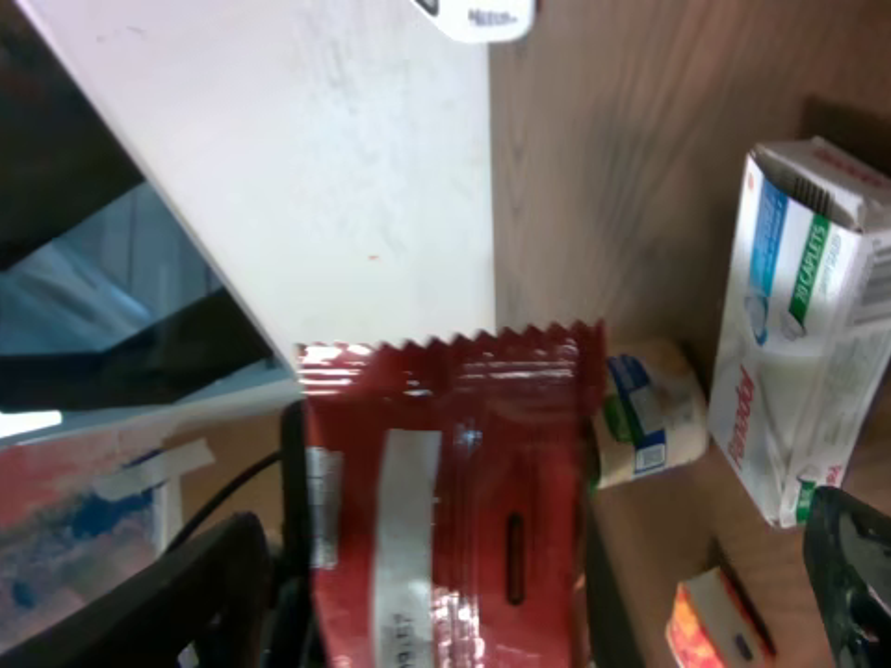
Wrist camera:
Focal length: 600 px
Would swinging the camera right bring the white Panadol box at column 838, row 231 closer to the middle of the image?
yes
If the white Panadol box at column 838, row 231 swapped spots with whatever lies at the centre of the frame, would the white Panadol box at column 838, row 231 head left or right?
left
